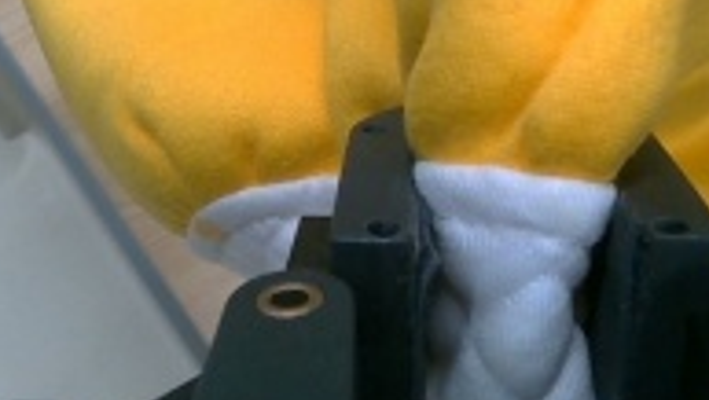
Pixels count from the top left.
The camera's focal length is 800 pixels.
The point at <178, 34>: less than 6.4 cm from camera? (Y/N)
N
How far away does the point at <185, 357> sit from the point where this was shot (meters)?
The camera is 0.320 m from the point at <185, 357>.
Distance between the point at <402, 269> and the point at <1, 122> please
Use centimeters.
My estimate is 32.8 cm.
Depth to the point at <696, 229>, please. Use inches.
I'd say 3.0 in.
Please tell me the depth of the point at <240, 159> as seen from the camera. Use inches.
That's 4.5 in.
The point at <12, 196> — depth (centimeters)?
35.6 cm from the camera.
